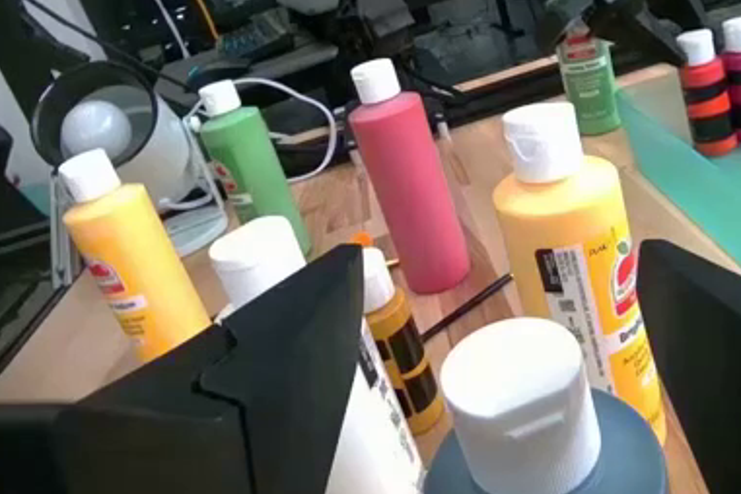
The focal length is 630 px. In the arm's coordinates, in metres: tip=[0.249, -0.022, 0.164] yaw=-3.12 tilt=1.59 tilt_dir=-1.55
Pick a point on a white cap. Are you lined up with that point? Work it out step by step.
White cap: pixel (514, 386)
Going straight down, the gripper lands at: (558, 415)
Error right in the picture ≈ -0.008 m
Error up in the picture ≈ 0.005 m
Picture right, in the arm's axes = (cos(yaw), sin(yaw)) = (cos(-3.12), sin(-3.12)) = (-1.000, -0.022)
Picture up, in the arm's axes = (-sin(yaw), cos(yaw)) = (0.022, -1.000)
Move = error right · picture right + error up · picture up = -0.008 · (-1.000, -0.022) + 0.005 · (0.022, -1.000) = (0.008, -0.005) m
New position = tip + move = (0.249, -0.022) + (0.008, -0.005) = (0.257, -0.027) m
Length of the move = √(0.008² + (-0.005)²) = 0.009 m
Lined up (within 0.02 m)? 0.009 < 0.02, so yes
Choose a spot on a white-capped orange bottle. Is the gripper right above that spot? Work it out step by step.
White-capped orange bottle: pixel (135, 265)
Going straight down, the gripper lands at: (558, 415)
Error right in the picture ≈ -0.237 m
Error up in the picture ≈ 0.242 m
Picture right, in the arm's axes = (cos(yaw), sin(yaw)) = (cos(-3.12), sin(-3.12)) = (-1.000, -0.022)
Picture up, in the arm's axes = (-sin(yaw), cos(yaw)) = (0.022, -1.000)
Move = error right · picture right + error up · picture up = -0.237 · (-1.000, -0.022) + 0.242 · (0.022, -1.000) = (0.242, -0.237) m
New position = tip + move = (0.249, -0.022) + (0.242, -0.237) = (0.491, -0.259) m
Length of the move = √(0.242² + (-0.237)²) = 0.339 m
Lined up (within 0.02 m)? 0.339 ≥ 0.02, so no
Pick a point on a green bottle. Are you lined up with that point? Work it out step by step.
Green bottle: pixel (234, 135)
Going straight down, the gripper lands at: (558, 415)
Error right in the picture ≈ -0.205 m
Error up in the picture ≈ 0.379 m
Picture right, in the arm's axes = (cos(yaw), sin(yaw)) = (cos(-3.12), sin(-3.12)) = (-1.000, -0.022)
Picture up, in the arm's axes = (-sin(yaw), cos(yaw)) = (0.022, -1.000)
Move = error right · picture right + error up · picture up = -0.205 · (-1.000, -0.022) + 0.379 · (0.022, -1.000) = (0.213, -0.374) m
New position = tip + move = (0.249, -0.022) + (0.213, -0.374) = (0.462, -0.396) m
Length of the move = √(0.213² + (-0.374)²) = 0.430 m
Lined up (within 0.02 m)? 0.430 ≥ 0.02, so no
